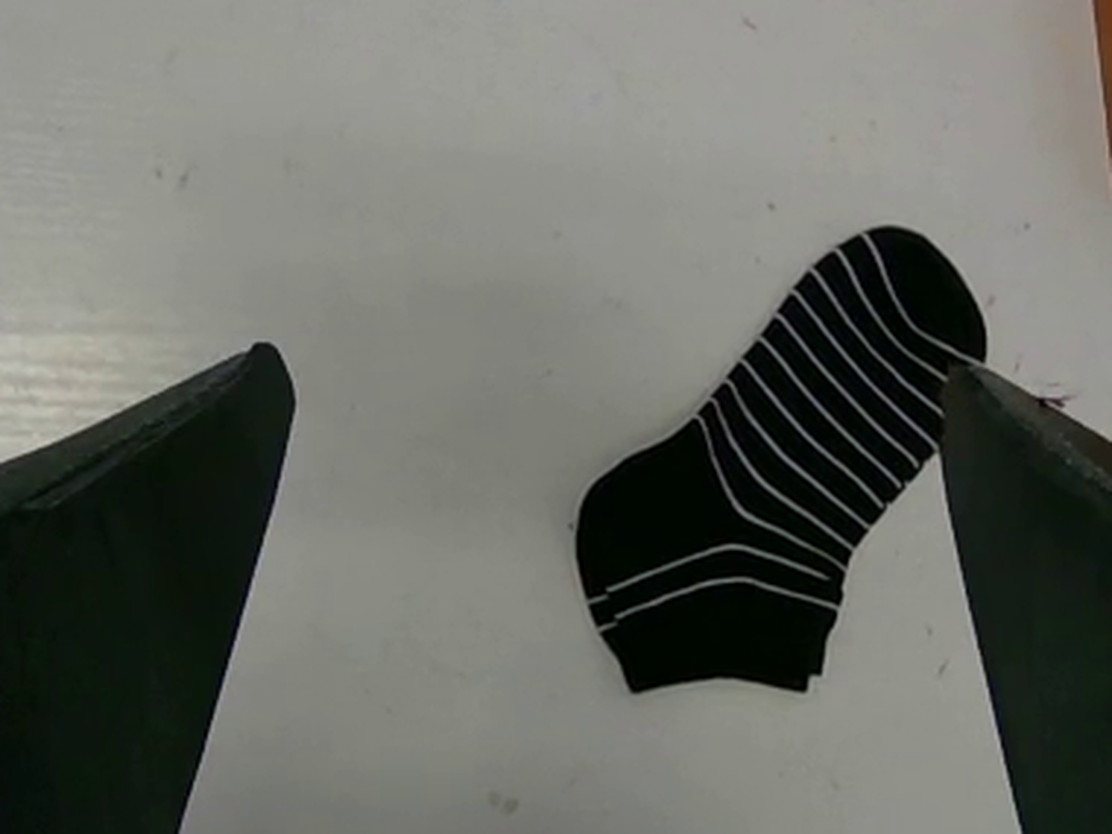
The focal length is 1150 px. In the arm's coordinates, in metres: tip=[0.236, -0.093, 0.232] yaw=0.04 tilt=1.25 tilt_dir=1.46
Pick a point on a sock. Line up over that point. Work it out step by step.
Sock: at (715, 536)
Where the gripper would land: (333, 528)
Offset right in the image ≈ 0.125 m
Offset up in the image ≈ 0.003 m
Image right, in the arm's axes = (cos(yaw), sin(yaw)) = (cos(0.04), sin(0.04)) = (0.999, 0.040)
Image up, in the arm's axes = (-sin(yaw), cos(yaw)) = (-0.040, 0.999)
Move = offset right · image right + offset up · image up = 0.125 · (0.999, 0.040) + 0.003 · (-0.040, 0.999) = (0.125, 0.008) m
New position = tip + move = (0.236, -0.093) + (0.125, 0.008) = (0.361, -0.085) m
Distance to move = √(0.125² + 0.008²) = 0.125 m
Lined up before moving (within 0.02 m)? 0.125 ≥ 0.02, so no
